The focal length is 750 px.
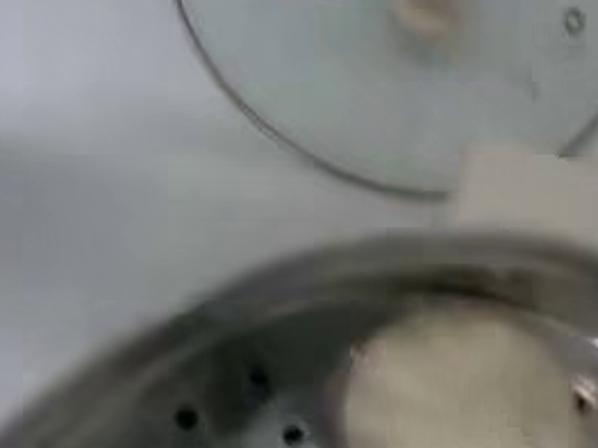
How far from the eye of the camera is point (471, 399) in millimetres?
237

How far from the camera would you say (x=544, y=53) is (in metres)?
0.445

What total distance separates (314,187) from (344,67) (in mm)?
71

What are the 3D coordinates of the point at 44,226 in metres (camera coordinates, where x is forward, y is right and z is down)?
(0.403, -0.121, 0.003)

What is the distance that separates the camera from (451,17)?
1.372 feet

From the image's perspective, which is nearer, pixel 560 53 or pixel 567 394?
pixel 567 394

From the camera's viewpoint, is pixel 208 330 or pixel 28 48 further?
pixel 28 48

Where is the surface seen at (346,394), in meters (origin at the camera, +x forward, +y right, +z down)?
(0.241, 0.016, 0.055)

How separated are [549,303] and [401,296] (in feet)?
0.158

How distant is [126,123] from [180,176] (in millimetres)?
38

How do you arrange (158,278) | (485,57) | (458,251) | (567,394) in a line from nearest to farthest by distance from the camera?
(458,251)
(567,394)
(158,278)
(485,57)

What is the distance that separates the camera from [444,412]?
23.6 centimetres

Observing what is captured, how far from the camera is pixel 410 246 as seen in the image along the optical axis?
0.612 feet

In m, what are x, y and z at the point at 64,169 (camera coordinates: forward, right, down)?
(0.410, -0.113, -0.026)

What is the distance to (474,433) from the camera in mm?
235

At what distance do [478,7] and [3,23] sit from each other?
0.253 m

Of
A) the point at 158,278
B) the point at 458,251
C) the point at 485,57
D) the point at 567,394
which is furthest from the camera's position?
the point at 485,57

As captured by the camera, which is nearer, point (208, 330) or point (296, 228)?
point (208, 330)

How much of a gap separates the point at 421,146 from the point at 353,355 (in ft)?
0.672

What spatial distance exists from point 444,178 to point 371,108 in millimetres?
56

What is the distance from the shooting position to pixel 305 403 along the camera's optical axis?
246 mm

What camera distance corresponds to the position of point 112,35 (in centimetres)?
42.7

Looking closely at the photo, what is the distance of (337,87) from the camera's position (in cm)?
42.8
